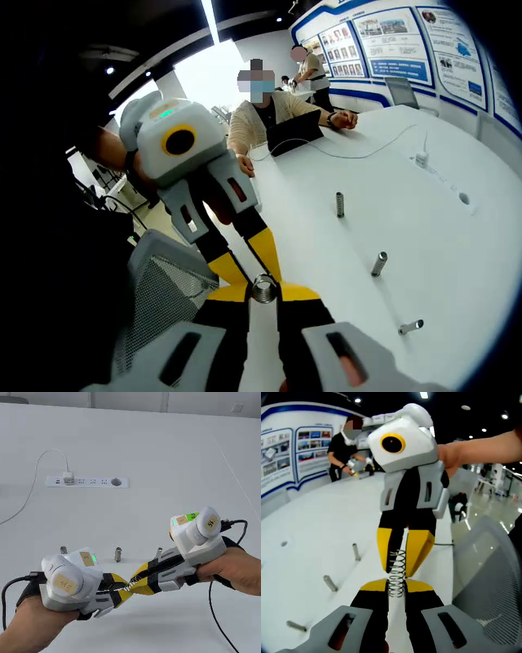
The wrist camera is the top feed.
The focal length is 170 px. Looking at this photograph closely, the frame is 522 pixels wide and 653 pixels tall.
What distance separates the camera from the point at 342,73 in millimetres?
2318

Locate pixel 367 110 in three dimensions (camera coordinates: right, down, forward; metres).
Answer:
(1.778, -1.587, 2.266)

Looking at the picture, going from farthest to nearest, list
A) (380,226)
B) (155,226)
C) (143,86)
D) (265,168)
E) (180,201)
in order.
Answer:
(143,86), (155,226), (265,168), (380,226), (180,201)

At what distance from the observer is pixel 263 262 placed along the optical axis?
12.7 cm

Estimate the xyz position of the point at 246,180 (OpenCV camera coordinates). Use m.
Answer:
(-0.015, -0.019, 0.148)

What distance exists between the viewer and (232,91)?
3.538m

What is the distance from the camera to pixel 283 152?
24.62 inches

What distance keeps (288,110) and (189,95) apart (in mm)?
3815

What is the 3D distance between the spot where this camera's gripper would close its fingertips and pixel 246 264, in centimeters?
20.3

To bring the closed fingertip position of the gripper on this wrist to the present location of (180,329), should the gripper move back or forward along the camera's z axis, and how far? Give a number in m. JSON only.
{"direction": "back", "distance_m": 0.079}

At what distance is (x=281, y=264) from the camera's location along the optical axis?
29.1 cm

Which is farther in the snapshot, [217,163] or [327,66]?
[327,66]

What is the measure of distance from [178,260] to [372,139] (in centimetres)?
67.4

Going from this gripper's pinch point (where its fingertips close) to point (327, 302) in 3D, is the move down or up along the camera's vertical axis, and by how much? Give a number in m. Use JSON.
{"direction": "down", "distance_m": 0.087}

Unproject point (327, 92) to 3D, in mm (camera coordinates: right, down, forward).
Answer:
(920, -1606, 2018)

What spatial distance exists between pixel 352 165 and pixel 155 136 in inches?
18.29

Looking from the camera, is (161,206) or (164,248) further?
(161,206)

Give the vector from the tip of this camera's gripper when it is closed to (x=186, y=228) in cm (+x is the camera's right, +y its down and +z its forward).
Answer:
(-6.9, -4.0, 0.6)

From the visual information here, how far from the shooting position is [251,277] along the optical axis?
290 millimetres

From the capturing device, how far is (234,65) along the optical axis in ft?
10.364

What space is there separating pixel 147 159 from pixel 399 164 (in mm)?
531

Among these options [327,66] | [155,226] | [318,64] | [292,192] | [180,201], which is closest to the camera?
[180,201]

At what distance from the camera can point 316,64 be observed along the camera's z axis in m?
1.645

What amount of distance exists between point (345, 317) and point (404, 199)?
0.271 meters

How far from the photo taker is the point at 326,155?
51.3 cm

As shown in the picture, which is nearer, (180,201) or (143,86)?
(180,201)

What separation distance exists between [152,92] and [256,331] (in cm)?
32.3
